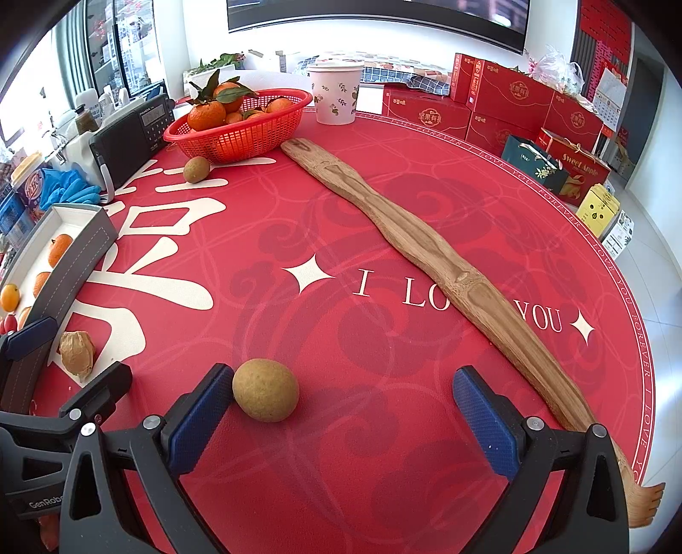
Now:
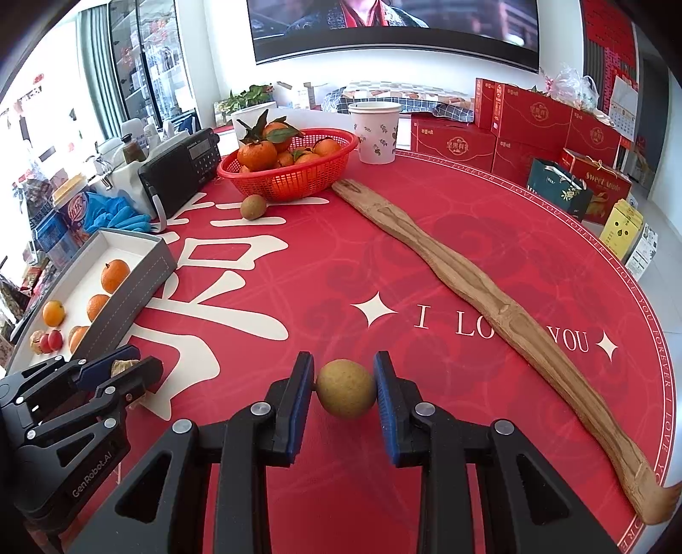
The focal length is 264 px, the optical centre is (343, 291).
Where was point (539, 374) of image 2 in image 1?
[503, 354]
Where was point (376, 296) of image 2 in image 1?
[312, 259]
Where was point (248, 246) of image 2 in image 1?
[187, 210]
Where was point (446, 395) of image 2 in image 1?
[388, 376]
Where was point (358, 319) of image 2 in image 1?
[288, 285]
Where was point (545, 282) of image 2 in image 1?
[513, 251]
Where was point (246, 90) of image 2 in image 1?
[217, 58]
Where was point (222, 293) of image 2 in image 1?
[155, 261]
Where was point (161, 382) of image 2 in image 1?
[93, 360]
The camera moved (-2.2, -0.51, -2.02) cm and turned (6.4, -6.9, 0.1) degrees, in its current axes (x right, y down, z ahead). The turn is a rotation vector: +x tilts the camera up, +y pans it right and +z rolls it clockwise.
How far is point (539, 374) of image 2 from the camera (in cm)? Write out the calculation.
In image 1: (503, 354)
Lens distortion: too large to triangulate
Depth by eye ~ 12.4 cm
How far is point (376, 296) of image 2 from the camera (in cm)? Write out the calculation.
In image 1: (312, 259)
Lens distortion: small
Without the rotation = (312, 259) rotated by (-6.4, 6.9, -0.1) degrees = (344, 289)
Disparity in x = 344 - 376 = -32 px
Pixels from centre = 344 - 343 = 1 px
Depth = (focal length * move right - pixels from centre * move ahead) / disparity = (264 * (-2.2) - 1 * (-2.02)) / (-32) = (-580.8 - (-2.02)) / (-32) = -578.78 / (-32) = 18.1 cm
